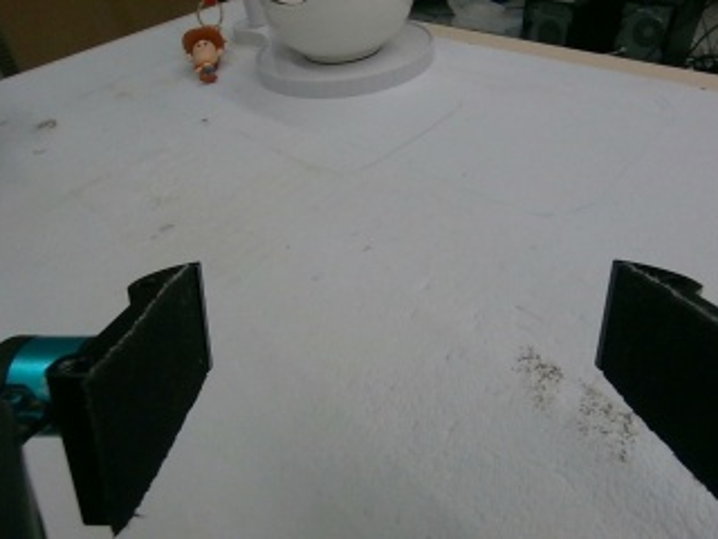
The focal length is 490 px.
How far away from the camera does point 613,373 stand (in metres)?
0.097

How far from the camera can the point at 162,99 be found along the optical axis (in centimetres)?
44.4

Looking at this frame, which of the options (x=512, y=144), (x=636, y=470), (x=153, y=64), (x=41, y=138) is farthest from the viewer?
(x=153, y=64)

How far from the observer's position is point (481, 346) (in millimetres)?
203

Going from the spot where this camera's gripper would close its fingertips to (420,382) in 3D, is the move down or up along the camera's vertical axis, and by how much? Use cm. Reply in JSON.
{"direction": "down", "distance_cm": 3.8}

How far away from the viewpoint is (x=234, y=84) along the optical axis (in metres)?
0.451

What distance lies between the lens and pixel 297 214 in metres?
0.286

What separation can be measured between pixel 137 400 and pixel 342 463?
116mm

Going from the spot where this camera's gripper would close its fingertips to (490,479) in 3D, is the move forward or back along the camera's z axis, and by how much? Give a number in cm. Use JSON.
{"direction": "forward", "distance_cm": 5.2}

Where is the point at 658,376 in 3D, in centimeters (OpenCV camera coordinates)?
(5.2, 1.8, 8.5)

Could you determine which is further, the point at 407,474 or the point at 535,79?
the point at 535,79

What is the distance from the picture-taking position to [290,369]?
0.206m

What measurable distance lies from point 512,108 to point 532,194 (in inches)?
4.32

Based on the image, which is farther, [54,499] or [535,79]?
[535,79]

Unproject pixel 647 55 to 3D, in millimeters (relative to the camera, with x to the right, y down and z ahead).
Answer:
(874, -650, 1480)

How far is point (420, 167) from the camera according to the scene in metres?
0.313

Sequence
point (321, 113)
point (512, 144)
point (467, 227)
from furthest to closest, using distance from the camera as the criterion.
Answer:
1. point (321, 113)
2. point (512, 144)
3. point (467, 227)

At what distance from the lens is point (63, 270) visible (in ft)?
0.893

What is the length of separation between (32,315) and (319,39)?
0.292 metres

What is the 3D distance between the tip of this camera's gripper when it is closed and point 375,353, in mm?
98

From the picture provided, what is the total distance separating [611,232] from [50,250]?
1.034ft

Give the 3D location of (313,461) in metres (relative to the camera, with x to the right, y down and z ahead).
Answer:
(-0.017, 0.069, 0.176)

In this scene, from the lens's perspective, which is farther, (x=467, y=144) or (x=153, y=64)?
(x=153, y=64)

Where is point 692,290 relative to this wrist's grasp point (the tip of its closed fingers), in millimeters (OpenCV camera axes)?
(49, -3, -30)

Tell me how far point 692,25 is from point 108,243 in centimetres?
181.4

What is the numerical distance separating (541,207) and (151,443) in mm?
243

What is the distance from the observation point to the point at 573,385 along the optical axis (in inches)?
7.27
